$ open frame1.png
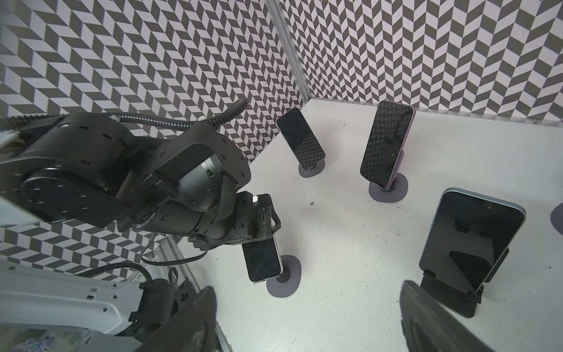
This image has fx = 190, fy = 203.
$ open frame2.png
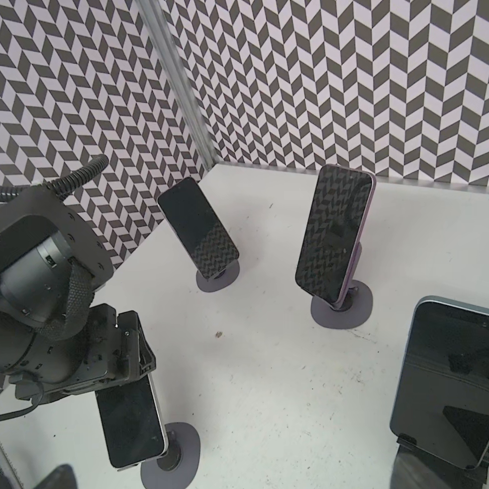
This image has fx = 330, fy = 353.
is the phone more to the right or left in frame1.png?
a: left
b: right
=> b
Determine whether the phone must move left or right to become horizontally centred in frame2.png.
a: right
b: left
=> b
